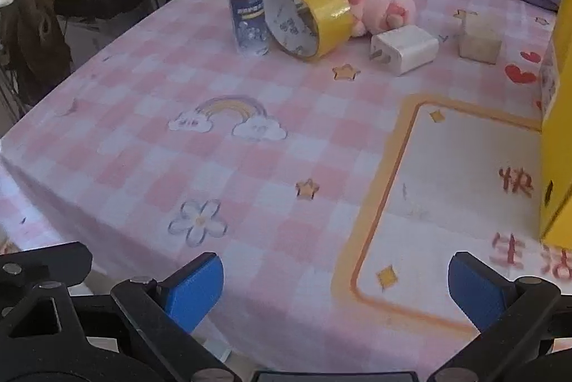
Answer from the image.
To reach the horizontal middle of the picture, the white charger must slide left.
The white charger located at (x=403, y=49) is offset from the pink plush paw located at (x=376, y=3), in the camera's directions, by 2.2 cm to the right, 5.1 cm down and 2.0 cm back.
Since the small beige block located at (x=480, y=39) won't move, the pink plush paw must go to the right in the image to meet it.
